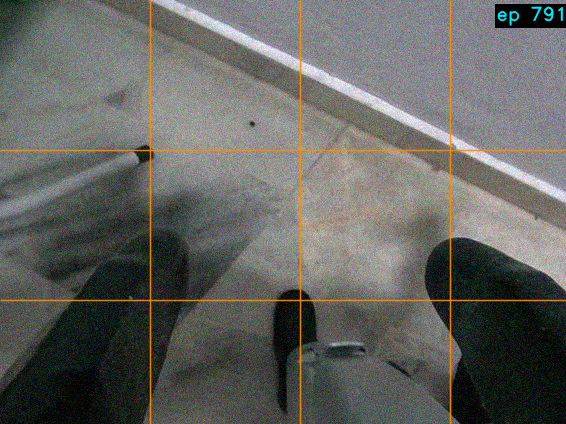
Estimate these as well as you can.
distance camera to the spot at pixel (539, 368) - 2.5in
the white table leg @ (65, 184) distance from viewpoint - 22.6in
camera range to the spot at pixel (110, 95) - 27.2in
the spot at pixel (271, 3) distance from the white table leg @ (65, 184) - 15.5in
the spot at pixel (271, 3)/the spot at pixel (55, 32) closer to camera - The spot at pixel (271, 3)
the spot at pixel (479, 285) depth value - 3.1in
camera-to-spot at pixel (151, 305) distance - 2.9in
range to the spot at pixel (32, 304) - 24.1in
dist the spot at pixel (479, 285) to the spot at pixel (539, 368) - 0.8in
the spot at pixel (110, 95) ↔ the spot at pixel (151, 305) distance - 28.2in
